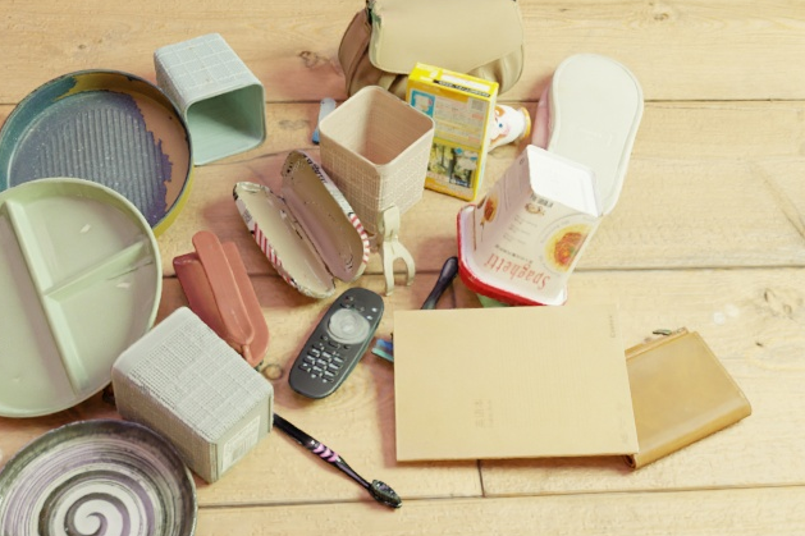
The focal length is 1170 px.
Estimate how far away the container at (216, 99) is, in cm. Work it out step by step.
Edges: (189, 39), (240, 154)
Actual size parallel to the image plane ≈ 13.5 cm
Apparent size = √((240 − 189)² + (154 − 39)²) = 126 px
Depth = focal length × actual size / apparent size = 1170 × 13.5 / 126 = 125.4 cm
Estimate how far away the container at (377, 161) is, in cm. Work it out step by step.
Edges: (337, 106), (420, 199)
Actual size parallel to the image plane ≈ 12.6 cm
Apparent size = √((420 − 337)² + (199 − 106)²) = 125 px
Depth = focal length × actual size / apparent size = 1170 × 12.6 / 125 = 117.9 cm
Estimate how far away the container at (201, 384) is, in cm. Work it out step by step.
Edges: (130, 345), (248, 453)
Actual size parallel to the image plane ≈ 13.7 cm
Apparent size = √((248 − 130)² + (453 − 345)²) = 160 px
Depth = focal length × actual size / apparent size = 1170 × 13.7 / 160 = 100.2 cm
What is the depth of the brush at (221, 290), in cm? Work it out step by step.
Edges: (197, 231), (254, 366)
Actual size parallel to the image plane ≈ 13.5 cm
Apparent size = √((254 − 197)² + (366 − 231)²) = 147 px
Depth = focal length × actual size / apparent size = 1170 × 13.5 / 147 = 107.4 cm
